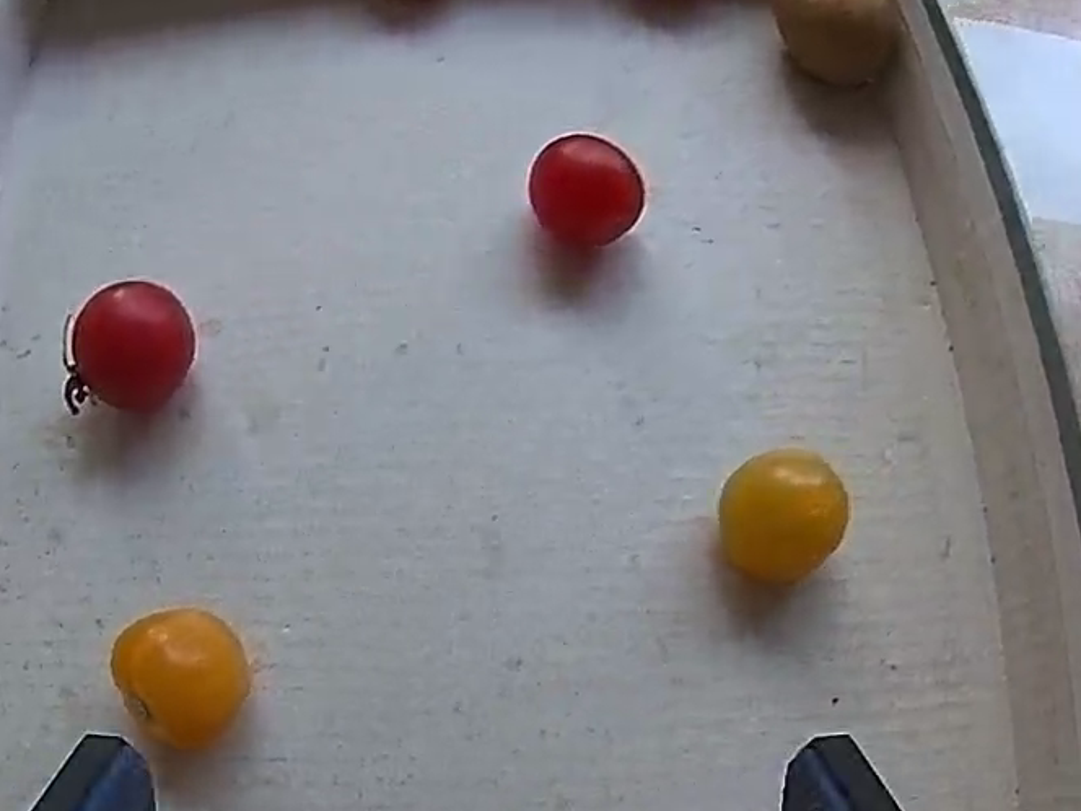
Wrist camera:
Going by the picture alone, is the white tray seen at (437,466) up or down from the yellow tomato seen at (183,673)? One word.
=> Up
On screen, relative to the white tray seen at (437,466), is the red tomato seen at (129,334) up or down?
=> Up
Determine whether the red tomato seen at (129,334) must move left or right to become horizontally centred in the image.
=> Right
